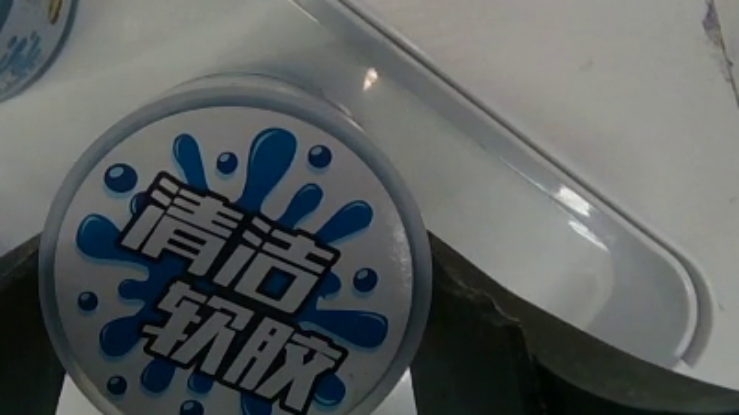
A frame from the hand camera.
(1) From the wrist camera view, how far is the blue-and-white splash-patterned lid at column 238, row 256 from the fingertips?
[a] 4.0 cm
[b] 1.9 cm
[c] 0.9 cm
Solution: [a] 4.0 cm
